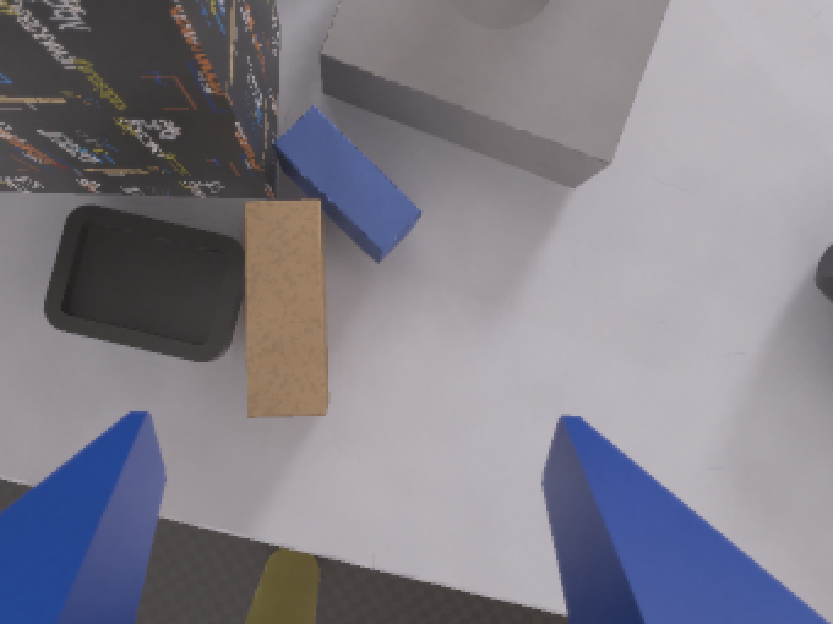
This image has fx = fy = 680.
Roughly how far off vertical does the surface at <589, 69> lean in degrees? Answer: 90
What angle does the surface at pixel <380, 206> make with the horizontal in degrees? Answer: 0
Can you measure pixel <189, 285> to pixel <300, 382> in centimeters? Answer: 7.6
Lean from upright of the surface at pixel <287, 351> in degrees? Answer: 90
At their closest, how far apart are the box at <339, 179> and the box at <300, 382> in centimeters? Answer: 0.3
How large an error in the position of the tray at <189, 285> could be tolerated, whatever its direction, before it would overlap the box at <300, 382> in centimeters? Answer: 0.5
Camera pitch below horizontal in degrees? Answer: 83
